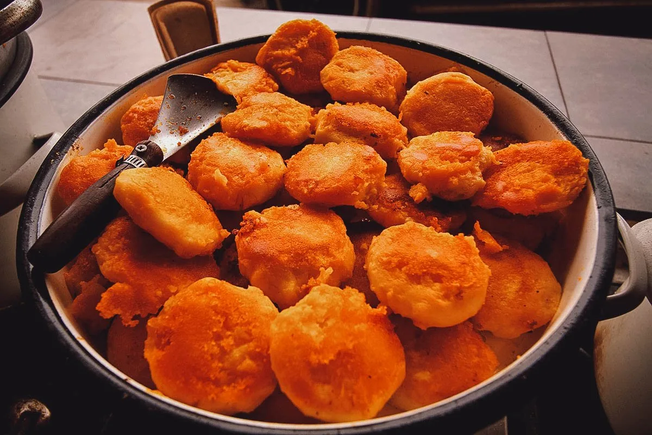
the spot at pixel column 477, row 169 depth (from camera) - 42.4 cm
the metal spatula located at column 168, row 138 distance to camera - 46.3 cm
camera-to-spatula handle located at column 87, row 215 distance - 38.7 cm
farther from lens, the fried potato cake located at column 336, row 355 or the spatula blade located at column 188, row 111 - the spatula blade
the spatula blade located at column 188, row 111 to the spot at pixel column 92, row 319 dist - 17.8 cm
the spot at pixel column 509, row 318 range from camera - 38.7 cm
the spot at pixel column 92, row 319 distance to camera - 39.8 cm
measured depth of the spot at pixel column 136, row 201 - 38.7 cm
